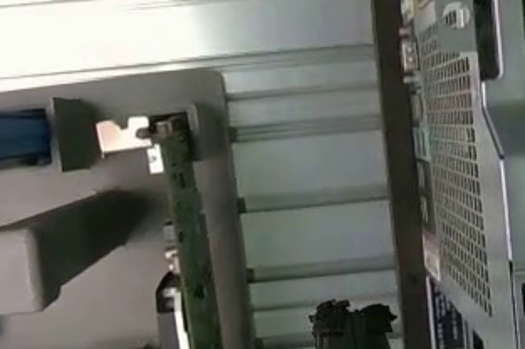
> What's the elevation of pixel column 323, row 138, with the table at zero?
0.0 inches
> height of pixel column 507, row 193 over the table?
6.5 inches
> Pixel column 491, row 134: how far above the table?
6.2 inches
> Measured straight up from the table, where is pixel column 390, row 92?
0.6 inches
